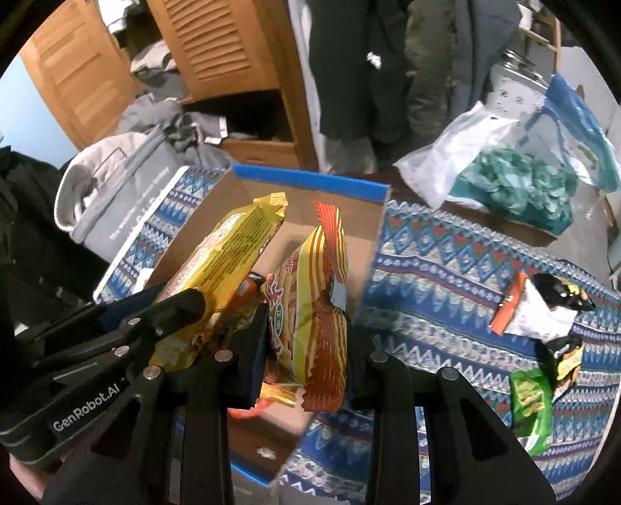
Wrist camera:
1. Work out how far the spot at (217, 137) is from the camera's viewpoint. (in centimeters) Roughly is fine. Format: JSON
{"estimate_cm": 86}
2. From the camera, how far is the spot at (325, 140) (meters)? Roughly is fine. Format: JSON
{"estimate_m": 0.63}
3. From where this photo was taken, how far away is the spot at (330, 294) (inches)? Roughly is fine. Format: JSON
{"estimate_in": 3}
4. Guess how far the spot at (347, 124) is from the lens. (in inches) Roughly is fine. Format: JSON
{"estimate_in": 19}
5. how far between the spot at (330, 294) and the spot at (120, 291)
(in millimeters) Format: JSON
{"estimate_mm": 504}
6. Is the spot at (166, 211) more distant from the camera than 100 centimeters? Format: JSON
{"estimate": false}
